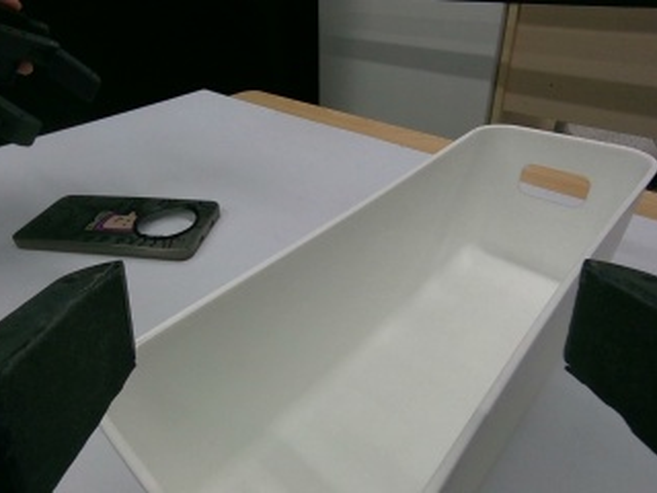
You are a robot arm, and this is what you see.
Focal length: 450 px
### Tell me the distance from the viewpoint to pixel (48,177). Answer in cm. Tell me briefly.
The camera sees pixel (48,177) at a depth of 48.2 centimeters.

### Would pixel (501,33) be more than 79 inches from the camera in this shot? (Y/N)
N.

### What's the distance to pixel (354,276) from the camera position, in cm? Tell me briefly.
The range from the camera to pixel (354,276) is 22.8 centimeters.

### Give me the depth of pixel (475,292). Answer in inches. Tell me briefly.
Measured from the camera, pixel (475,292) is 11.7 inches away.

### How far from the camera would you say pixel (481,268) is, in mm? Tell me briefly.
From the viewpoint of this photo, pixel (481,268) is 317 millimeters away.

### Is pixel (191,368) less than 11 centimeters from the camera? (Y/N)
N.

